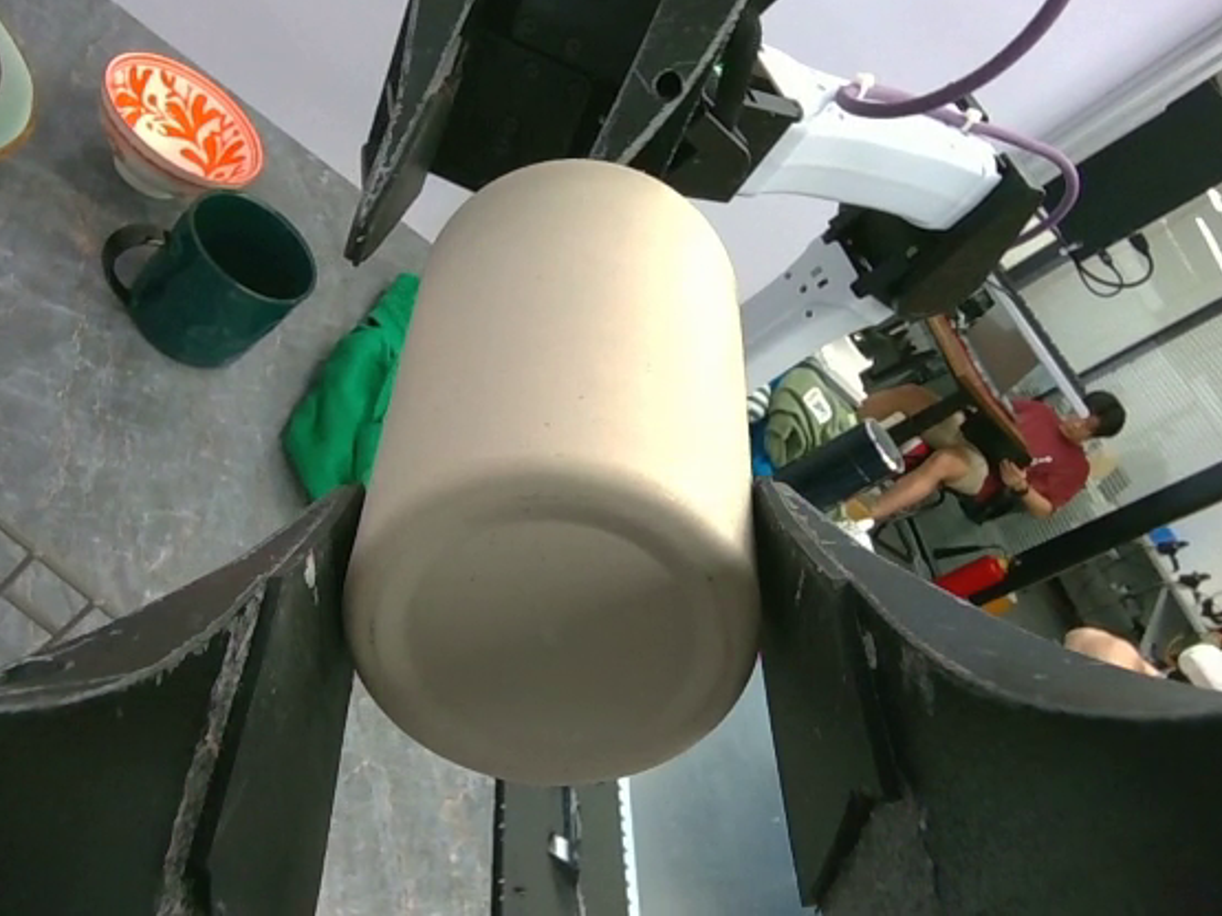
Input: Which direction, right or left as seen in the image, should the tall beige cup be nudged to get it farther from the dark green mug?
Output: Right.
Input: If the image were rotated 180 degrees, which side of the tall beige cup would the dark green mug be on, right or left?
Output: Right.
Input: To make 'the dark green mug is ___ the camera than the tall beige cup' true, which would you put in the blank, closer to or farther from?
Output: Farther from.
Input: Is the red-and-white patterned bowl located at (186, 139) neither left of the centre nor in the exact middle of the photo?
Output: No.
